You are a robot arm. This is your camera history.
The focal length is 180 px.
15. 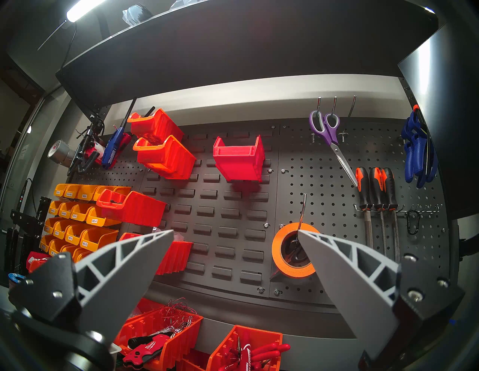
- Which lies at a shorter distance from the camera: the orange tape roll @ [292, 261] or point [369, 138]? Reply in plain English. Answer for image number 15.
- Pretty sure it's the orange tape roll @ [292, 261].
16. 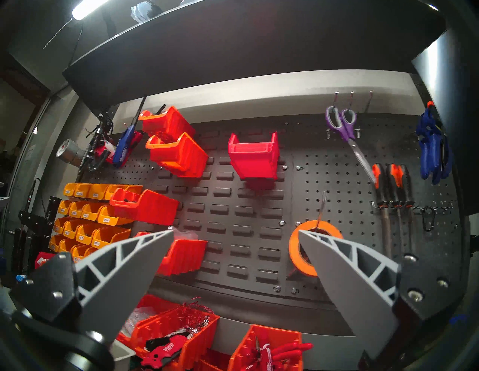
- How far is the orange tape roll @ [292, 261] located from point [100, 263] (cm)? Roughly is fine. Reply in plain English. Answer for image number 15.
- 38cm or so.
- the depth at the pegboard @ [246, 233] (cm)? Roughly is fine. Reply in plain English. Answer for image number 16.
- About 46cm from the camera.
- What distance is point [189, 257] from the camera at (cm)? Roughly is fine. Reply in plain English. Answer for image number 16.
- The camera is 40cm from point [189, 257].
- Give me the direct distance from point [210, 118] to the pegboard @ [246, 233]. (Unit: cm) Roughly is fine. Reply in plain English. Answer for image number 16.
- I get 56cm.
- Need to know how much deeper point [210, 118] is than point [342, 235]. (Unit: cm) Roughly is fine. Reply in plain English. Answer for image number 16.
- Point [210, 118] sits 41cm further back.
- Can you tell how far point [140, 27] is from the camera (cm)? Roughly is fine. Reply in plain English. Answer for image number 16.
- 48cm.
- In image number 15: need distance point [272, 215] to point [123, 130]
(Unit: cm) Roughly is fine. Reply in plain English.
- Roughly 55cm.
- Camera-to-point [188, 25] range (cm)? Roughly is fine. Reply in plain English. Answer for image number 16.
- Around 47cm.
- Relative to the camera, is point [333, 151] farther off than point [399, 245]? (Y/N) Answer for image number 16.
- Y.
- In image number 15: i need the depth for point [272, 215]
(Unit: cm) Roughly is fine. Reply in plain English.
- Roughly 46cm.
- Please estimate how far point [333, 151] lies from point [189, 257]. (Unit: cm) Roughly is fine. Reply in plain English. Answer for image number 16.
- Roughly 45cm in a straight line.
